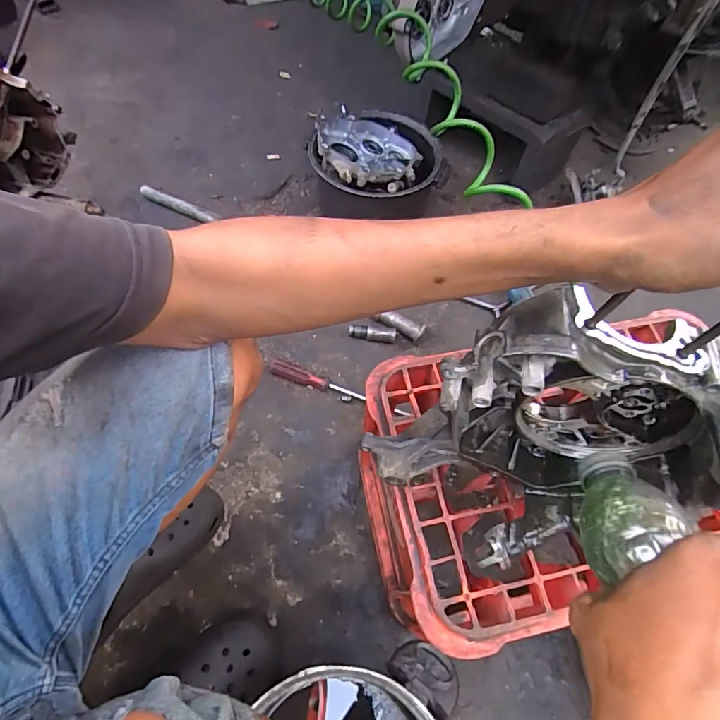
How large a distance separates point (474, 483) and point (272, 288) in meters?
0.346

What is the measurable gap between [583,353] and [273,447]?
513mm

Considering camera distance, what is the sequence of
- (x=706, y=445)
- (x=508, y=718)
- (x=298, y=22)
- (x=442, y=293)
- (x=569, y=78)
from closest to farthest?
(x=442, y=293) < (x=706, y=445) < (x=508, y=718) < (x=569, y=78) < (x=298, y=22)

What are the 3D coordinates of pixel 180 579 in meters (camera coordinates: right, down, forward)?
(-0.243, 0.297, 0.610)

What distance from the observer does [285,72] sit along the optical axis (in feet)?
3.775

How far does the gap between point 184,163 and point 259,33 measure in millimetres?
519

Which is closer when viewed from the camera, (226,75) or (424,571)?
(424,571)

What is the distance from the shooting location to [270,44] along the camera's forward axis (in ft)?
3.966

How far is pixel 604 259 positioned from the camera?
209 mm

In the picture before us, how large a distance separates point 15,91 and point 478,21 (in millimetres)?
663

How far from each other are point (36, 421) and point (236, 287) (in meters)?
0.200

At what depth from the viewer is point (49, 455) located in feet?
1.082

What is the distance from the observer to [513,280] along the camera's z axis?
0.241 metres

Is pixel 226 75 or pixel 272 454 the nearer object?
pixel 272 454

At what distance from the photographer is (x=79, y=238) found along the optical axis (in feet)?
0.753

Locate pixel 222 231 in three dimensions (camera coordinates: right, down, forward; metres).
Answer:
(-0.083, -0.078, 0.273)

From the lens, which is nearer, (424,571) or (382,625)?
(424,571)

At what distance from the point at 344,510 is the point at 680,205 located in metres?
0.565

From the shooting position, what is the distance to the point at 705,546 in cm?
20.1

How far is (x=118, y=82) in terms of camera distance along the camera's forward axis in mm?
1150

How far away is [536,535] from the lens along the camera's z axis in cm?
37.0

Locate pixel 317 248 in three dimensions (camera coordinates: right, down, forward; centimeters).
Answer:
(-2.4, -6.3, 25.6)

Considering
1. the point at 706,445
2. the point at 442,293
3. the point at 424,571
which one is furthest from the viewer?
the point at 424,571
